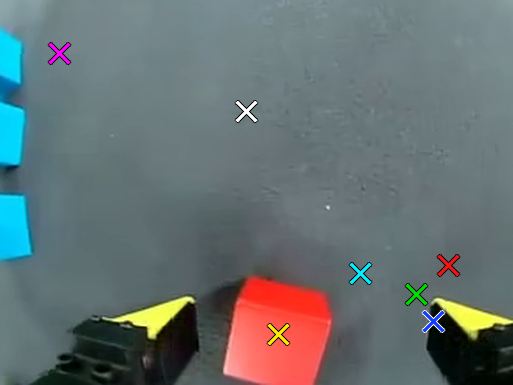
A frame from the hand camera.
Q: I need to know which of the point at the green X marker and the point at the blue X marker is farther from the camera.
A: The point at the green X marker.
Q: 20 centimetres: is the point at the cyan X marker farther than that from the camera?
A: No.
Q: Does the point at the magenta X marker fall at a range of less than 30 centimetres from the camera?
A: Yes.
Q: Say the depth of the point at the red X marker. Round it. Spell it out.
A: Twelve centimetres.
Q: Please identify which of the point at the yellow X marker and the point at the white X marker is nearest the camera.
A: The point at the yellow X marker.
